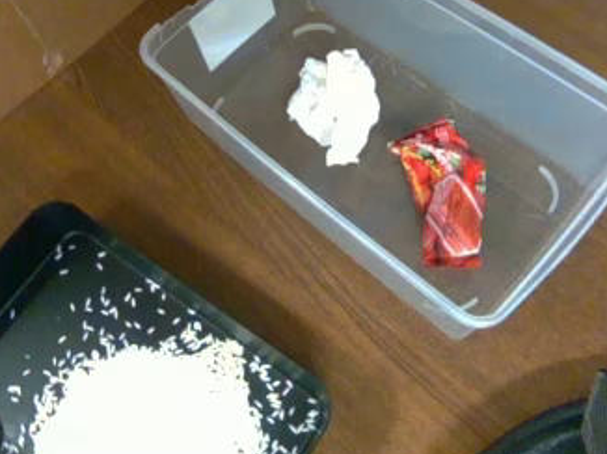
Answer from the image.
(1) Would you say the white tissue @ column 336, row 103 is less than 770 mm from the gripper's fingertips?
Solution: yep
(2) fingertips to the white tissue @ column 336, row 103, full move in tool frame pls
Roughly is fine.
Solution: right 3 cm / down 8 cm / forward 39 cm
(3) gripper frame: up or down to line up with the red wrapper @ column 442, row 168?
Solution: down
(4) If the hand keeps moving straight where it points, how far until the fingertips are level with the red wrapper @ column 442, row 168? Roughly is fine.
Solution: approximately 33 cm
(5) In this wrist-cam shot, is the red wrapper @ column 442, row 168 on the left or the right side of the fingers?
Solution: right
